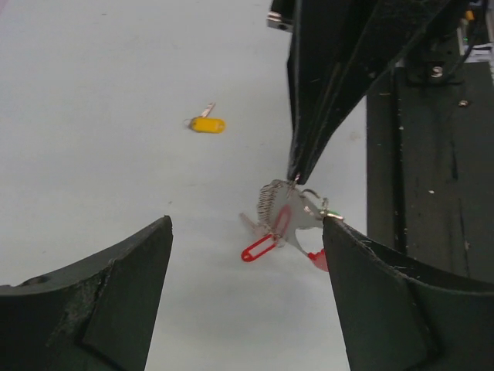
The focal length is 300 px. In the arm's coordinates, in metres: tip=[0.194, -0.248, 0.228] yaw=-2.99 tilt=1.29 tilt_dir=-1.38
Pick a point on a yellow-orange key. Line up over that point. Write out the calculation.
Yellow-orange key: at (203, 124)
Spot straight below the gripper: (279, 273)
Gap right in the image ~ -0.097 m
Gap up in the image ~ 0.206 m
Image right, in the arm's axes = (cos(yaw), sin(yaw)) = (cos(-2.99), sin(-2.99)) = (-0.989, -0.151)
Image up, in the arm's axes = (-sin(yaw), cos(yaw)) = (0.151, -0.989)
Move = gap right * image right + gap up * image up = -0.097 * (-0.989, -0.151) + 0.206 * (0.151, -0.989) = (0.127, -0.189) m
New position = tip + move = (0.194, -0.248) + (0.127, -0.189) = (0.321, -0.437) m
Distance to move = sqrt(0.127**2 + (-0.189)**2) = 0.228 m
Lined up already (within 0.02 m)? 0.228 >= 0.02, so no
